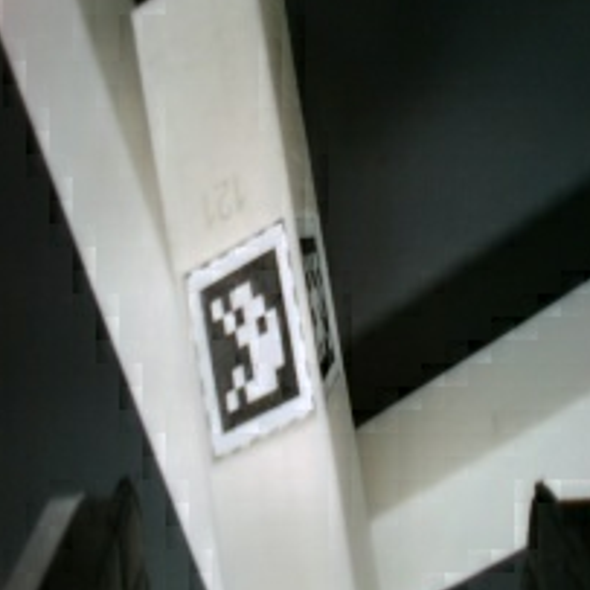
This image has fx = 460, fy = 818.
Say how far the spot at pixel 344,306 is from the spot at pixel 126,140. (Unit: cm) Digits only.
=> 7.0
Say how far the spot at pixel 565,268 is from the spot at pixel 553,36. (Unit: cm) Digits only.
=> 3.9
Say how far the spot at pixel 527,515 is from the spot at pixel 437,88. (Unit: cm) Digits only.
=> 7.1
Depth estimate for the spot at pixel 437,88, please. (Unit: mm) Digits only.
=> 131
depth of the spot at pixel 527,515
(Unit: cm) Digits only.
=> 12.3
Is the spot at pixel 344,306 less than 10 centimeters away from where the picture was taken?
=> no
